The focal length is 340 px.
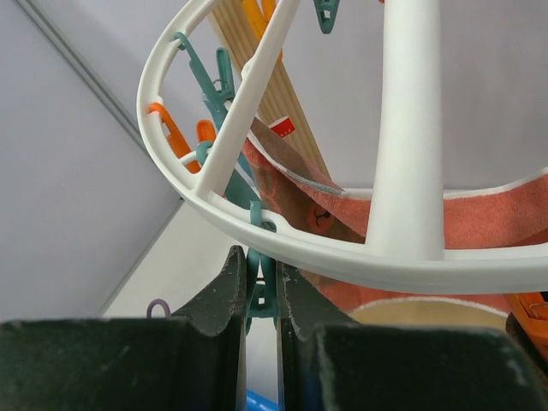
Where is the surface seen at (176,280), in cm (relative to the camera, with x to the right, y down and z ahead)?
(-23.1, 17.2, 79.9)

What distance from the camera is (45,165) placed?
0.793 meters

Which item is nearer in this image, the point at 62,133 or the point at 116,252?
the point at 62,133

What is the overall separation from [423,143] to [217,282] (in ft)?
0.272

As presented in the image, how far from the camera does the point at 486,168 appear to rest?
1.904 feet

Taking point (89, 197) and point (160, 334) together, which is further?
point (89, 197)

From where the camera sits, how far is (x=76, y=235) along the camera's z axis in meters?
0.861

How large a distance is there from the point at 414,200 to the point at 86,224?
944 mm

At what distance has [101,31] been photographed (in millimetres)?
719

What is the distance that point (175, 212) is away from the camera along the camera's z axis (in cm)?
101.6

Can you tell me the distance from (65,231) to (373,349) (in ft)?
3.183

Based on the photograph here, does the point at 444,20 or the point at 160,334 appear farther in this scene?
the point at 444,20

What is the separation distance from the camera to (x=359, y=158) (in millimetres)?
693

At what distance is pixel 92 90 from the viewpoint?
0.862 meters

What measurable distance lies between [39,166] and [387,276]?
2.980 feet

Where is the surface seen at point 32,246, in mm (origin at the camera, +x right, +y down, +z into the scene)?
(-569, 89, 783)

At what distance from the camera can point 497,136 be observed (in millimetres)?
528
